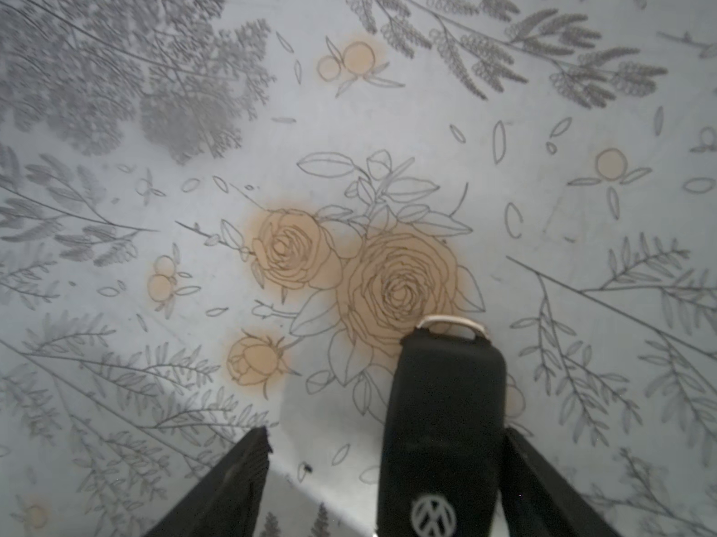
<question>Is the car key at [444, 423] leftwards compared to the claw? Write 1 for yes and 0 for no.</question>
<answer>0</answer>
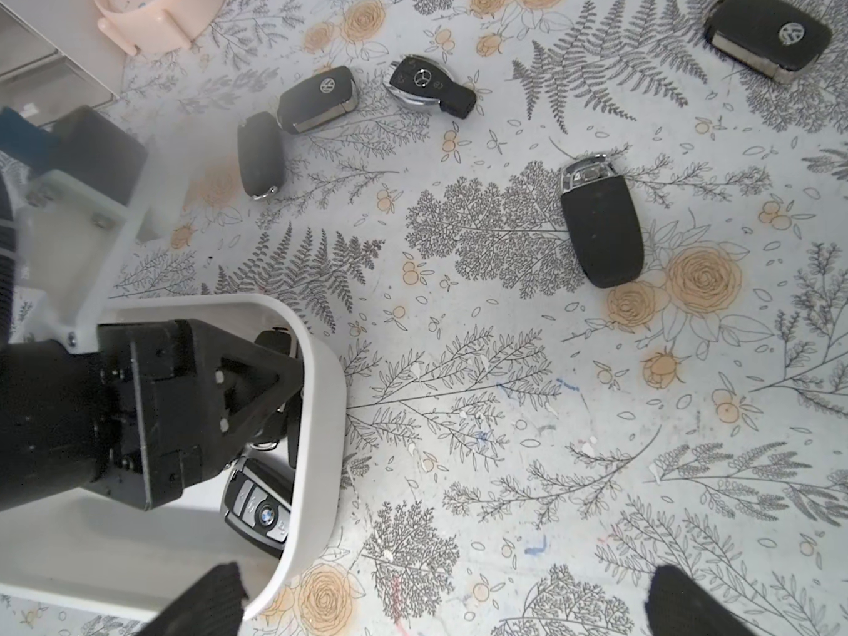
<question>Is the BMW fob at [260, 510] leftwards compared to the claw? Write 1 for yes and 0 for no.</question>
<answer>1</answer>
